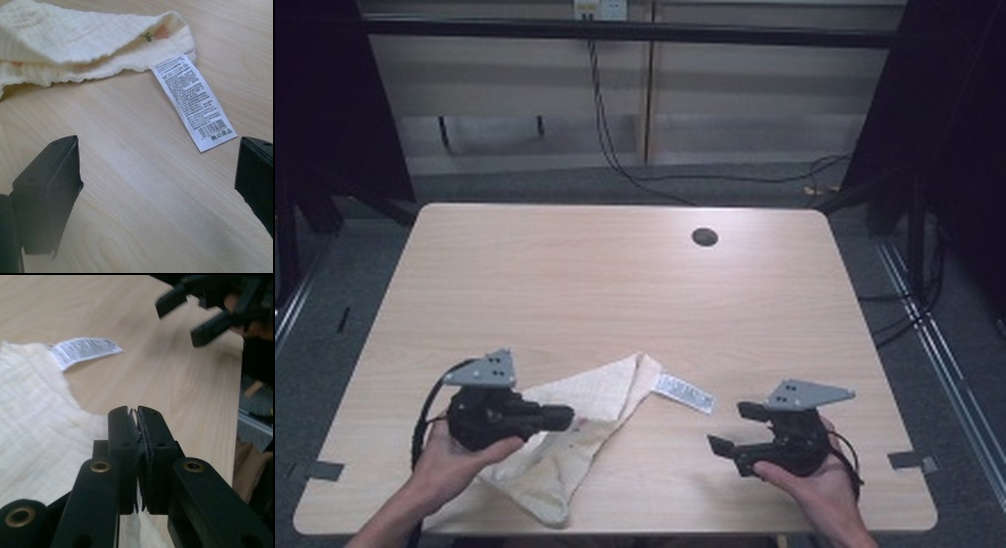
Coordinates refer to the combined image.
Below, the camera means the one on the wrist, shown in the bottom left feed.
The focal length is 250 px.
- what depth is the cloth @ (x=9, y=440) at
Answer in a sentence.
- Along the camera's viewing axis, the cloth @ (x=9, y=440) is 18.2 cm out.
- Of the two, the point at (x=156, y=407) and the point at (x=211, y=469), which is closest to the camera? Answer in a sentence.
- Between the point at (x=156, y=407) and the point at (x=211, y=469), the one more in the foreground is the point at (x=211, y=469).
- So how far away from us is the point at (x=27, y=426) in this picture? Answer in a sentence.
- The distance from the camera to the point at (x=27, y=426) is 19.5 cm.
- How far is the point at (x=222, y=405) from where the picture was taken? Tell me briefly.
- The scene depth at the point at (x=222, y=405) is 30.2 cm.
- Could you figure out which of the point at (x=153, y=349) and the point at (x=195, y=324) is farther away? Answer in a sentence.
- Comparing the point at (x=195, y=324) and the point at (x=153, y=349), the more distant object is the point at (x=195, y=324).
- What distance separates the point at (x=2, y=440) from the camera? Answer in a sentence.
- The camera sees the point at (x=2, y=440) at a depth of 18.0 cm.
